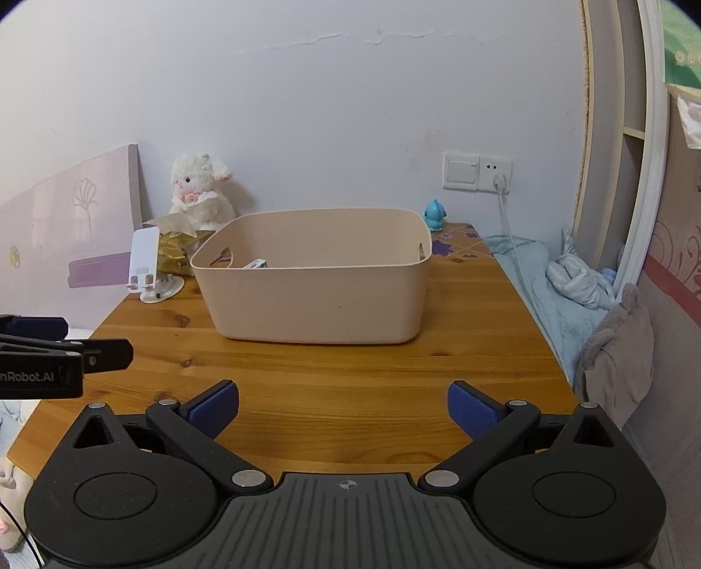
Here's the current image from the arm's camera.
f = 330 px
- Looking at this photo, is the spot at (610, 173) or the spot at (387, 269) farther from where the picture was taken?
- The spot at (610, 173).
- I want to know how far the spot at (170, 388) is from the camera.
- 0.348 m.
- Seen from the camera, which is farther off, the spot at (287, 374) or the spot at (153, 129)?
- The spot at (153, 129).
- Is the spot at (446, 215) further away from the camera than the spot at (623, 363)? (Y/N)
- Y.
